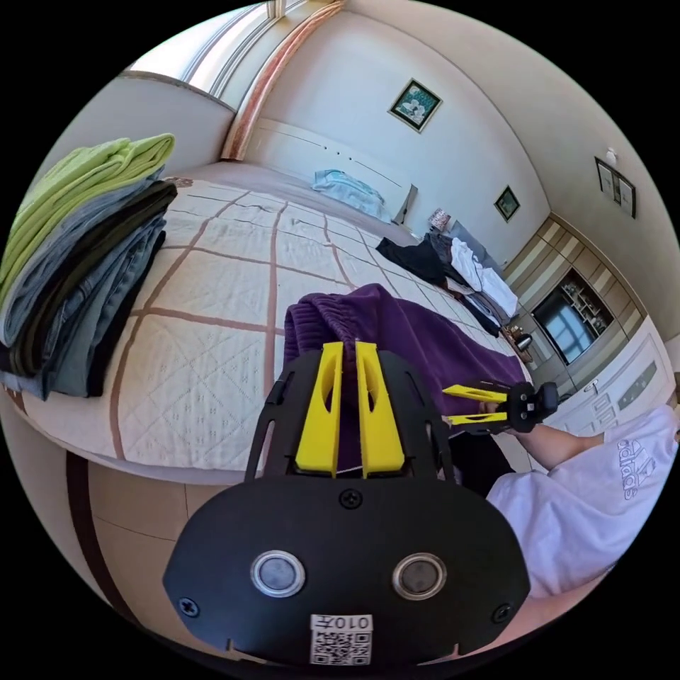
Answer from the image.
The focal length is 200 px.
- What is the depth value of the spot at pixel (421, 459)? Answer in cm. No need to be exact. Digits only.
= 6
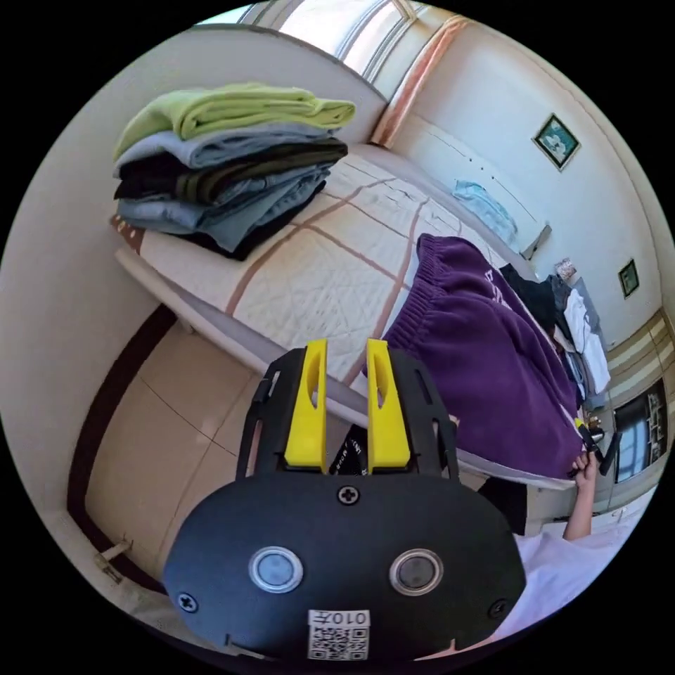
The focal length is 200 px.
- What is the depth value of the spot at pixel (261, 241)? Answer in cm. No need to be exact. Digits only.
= 26
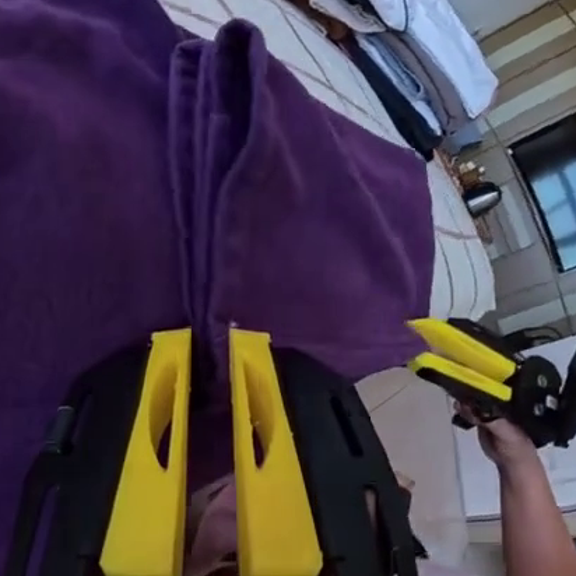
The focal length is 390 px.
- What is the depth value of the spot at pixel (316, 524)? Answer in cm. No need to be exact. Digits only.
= 7
